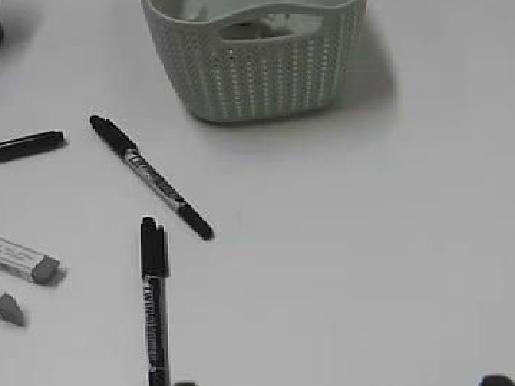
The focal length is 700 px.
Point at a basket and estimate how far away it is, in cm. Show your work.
Pixel: (256, 43)
Endpoints: (157, 45), (355, 45)
Size in the image = 355 - 157 = 198 px
Actual size ≈ 13.2 cm
Depth = focal length × actual size / size in the image = 700 × 13.2 / 198 = 46.7 cm
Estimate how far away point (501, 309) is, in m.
0.423
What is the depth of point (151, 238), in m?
0.438
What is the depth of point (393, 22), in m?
0.596
